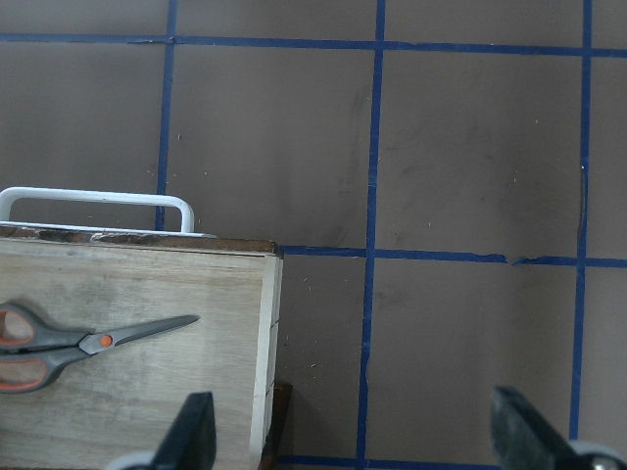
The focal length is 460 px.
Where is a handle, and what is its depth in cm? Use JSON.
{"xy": [31, 371], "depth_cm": 40.0}
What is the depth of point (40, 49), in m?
0.533
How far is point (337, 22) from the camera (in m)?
0.525
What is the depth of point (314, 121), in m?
0.524
